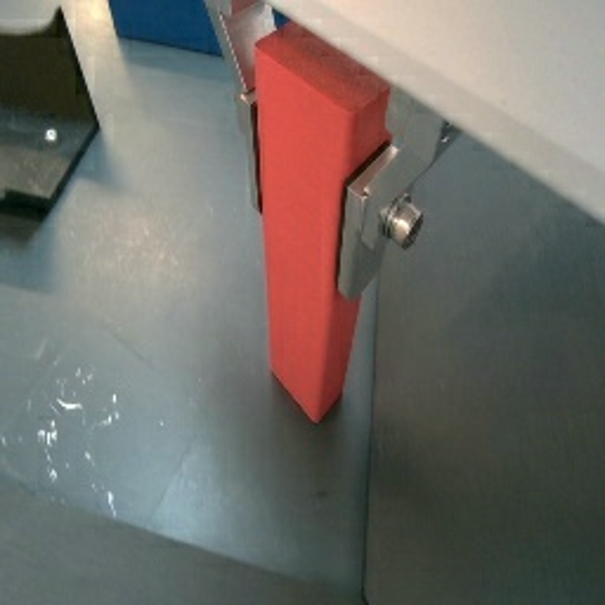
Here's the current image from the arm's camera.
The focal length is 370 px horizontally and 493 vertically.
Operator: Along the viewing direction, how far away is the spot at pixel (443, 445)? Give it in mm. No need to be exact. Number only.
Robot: 173
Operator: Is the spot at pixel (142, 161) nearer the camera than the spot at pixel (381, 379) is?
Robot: no
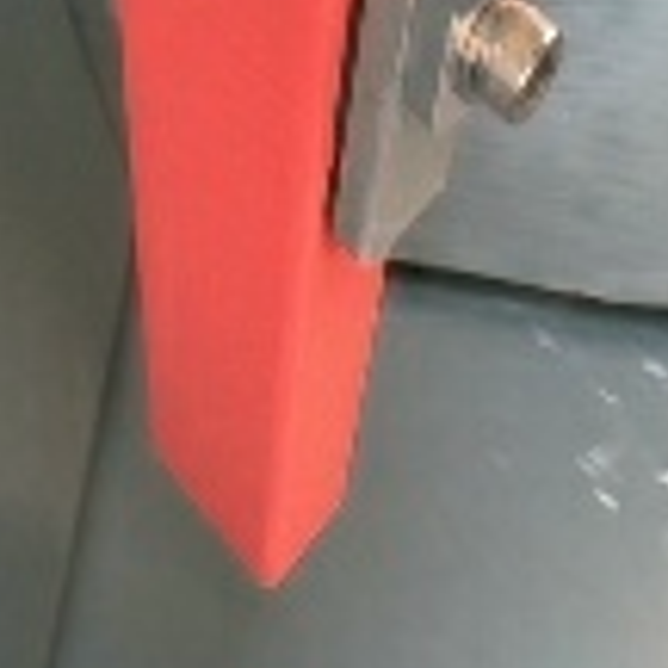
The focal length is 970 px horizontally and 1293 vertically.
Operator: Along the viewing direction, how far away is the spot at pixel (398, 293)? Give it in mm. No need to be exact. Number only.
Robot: 322
